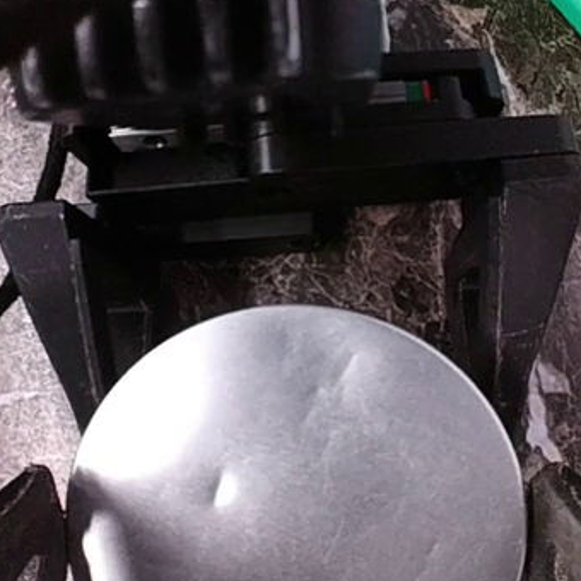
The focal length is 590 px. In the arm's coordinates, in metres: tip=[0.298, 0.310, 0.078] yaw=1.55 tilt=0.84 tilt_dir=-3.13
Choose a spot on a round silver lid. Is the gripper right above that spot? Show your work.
Round silver lid: pixel (293, 462)
Going straight down, the gripper lands at: (295, 505)
Error right in the image ≈ 0.000 m
Error up in the image ≈ 0.008 m
Image right, in the arm's axes = (cos(yaw), sin(yaw)) = (cos(1.55), sin(1.55)) = (0.021, 1.000)
Image up, in the arm's axes = (-sin(yaw), cos(yaw)) = (-1.000, 0.021)
Move = error right · image right + error up · image up = 0.000 · (0.021, 1.000) + 0.008 · (-1.000, 0.021) = (-0.008, 0.000) m
Goal = tip + move = (0.298, 0.310) + (-0.008, 0.000) = (0.290, 0.310) m
Length of the move = √((-0.008)² + 0.000²) = 0.008 m
Lined up (within 0.02 m)? 0.008 < 0.02, so yes
